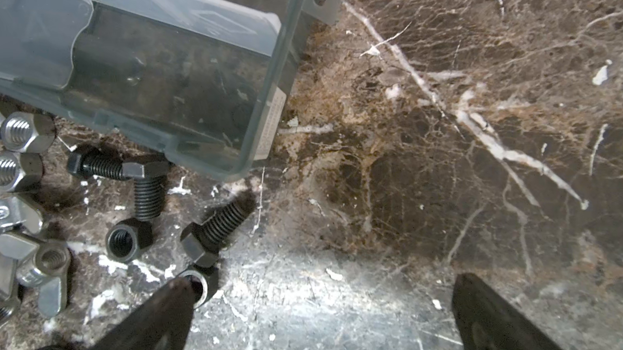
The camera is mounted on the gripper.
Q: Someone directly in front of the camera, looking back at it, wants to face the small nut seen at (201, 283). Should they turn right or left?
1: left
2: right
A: 2
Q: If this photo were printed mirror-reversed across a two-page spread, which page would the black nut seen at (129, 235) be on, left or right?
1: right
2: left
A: 1
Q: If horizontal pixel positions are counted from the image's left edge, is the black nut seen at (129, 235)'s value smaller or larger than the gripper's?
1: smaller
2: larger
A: 1
